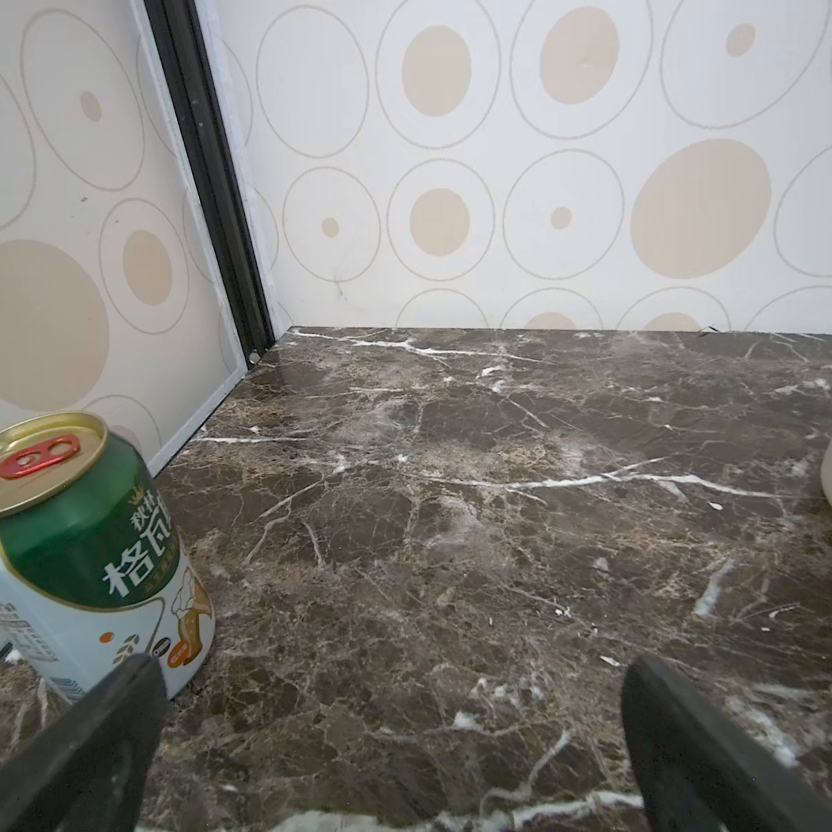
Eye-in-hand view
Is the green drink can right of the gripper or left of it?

Left

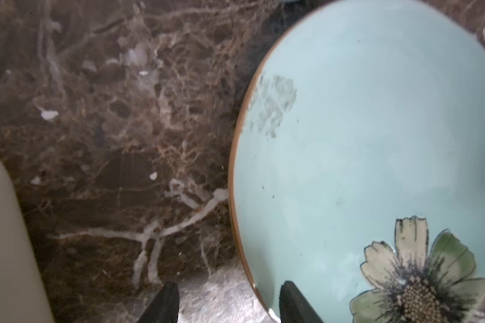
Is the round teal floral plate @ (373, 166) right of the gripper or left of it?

Right

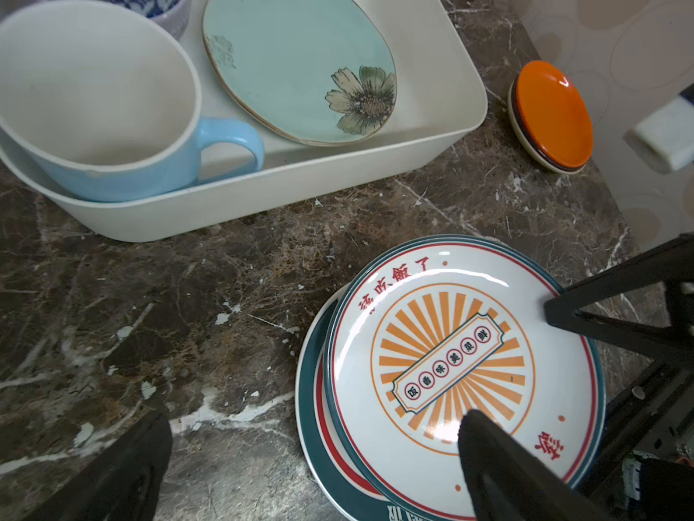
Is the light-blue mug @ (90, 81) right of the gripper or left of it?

Left

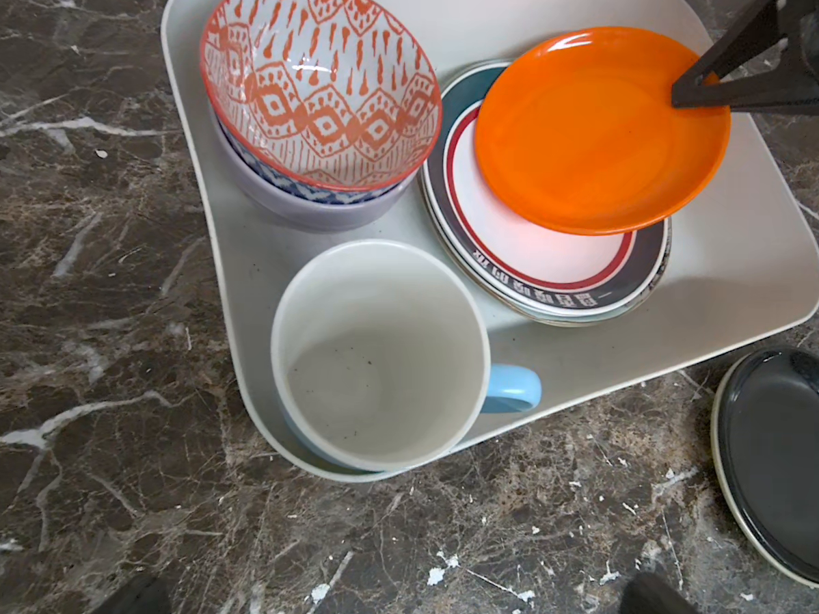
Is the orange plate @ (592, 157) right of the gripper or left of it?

Right

